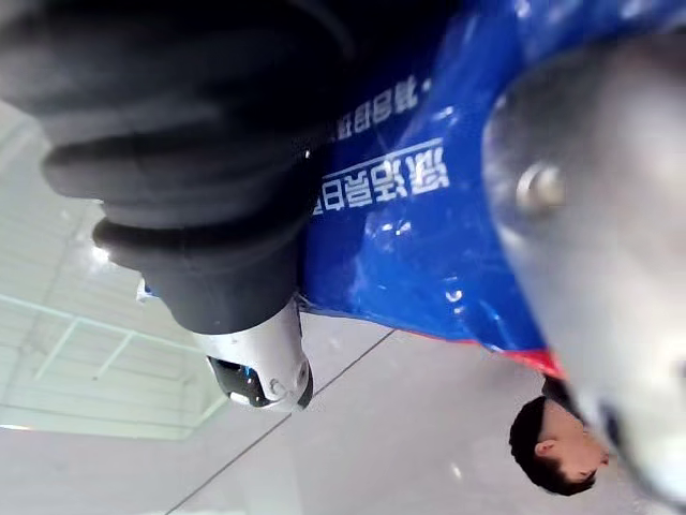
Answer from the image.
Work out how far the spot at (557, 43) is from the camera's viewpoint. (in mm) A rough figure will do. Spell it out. sixty-three millimetres
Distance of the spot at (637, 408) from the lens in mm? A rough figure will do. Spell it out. sixty-one millimetres
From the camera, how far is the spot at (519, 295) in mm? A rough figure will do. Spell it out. seventy-eight millimetres
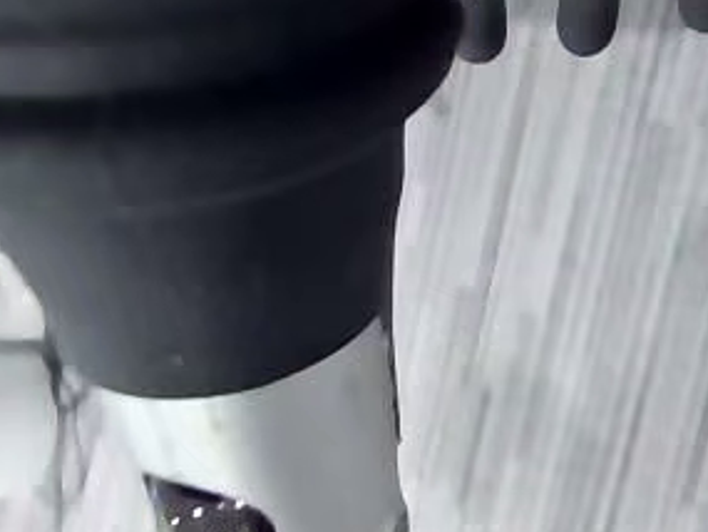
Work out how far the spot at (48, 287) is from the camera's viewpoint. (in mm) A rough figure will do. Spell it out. eighty-three millimetres
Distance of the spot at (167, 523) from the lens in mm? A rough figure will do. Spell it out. one hundred four millimetres
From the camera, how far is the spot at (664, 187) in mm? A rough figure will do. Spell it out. six hundred seventy-four millimetres
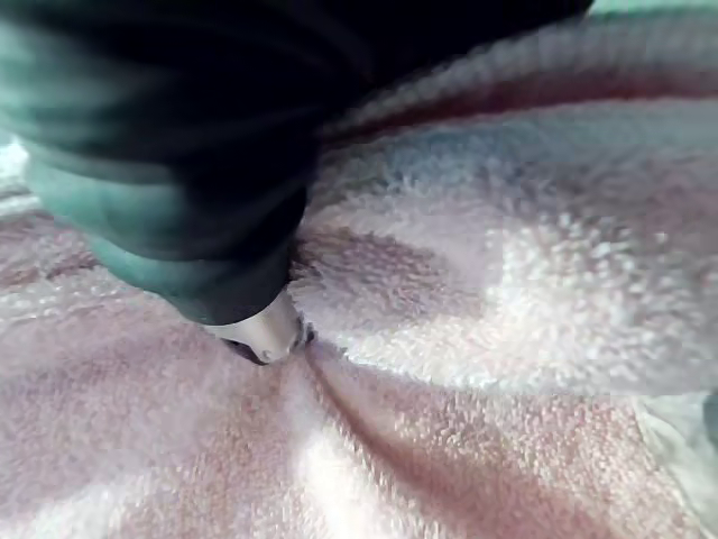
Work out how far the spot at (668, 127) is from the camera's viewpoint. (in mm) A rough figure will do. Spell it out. sixty-four millimetres
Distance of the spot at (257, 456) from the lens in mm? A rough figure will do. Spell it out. ninety-eight millimetres
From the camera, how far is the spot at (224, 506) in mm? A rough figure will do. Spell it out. ninety-two millimetres
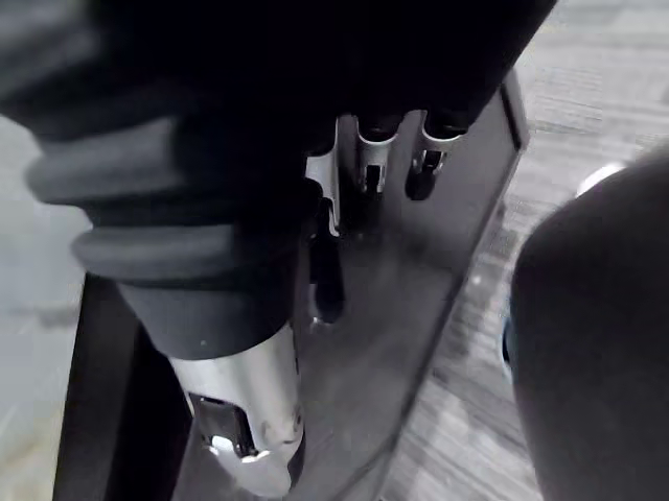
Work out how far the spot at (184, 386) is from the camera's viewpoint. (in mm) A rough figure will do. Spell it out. sixty-four millimetres
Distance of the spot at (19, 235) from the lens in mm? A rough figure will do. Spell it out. ninety-two millimetres
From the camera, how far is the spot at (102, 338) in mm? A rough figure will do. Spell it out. eighty-two millimetres
